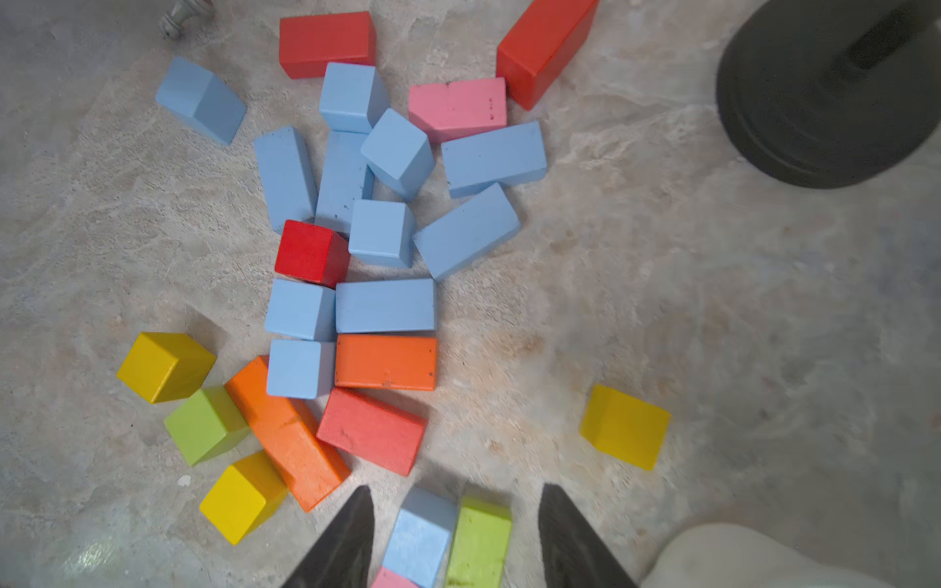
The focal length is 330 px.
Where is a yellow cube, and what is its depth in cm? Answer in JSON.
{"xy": [626, 427], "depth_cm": 16.9}
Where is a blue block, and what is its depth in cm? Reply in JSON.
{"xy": [422, 534], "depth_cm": 17.6}
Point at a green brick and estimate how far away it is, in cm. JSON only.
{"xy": [479, 541], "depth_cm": 18.7}
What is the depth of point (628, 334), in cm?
20.1
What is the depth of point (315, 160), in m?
0.233
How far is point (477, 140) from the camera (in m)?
0.205
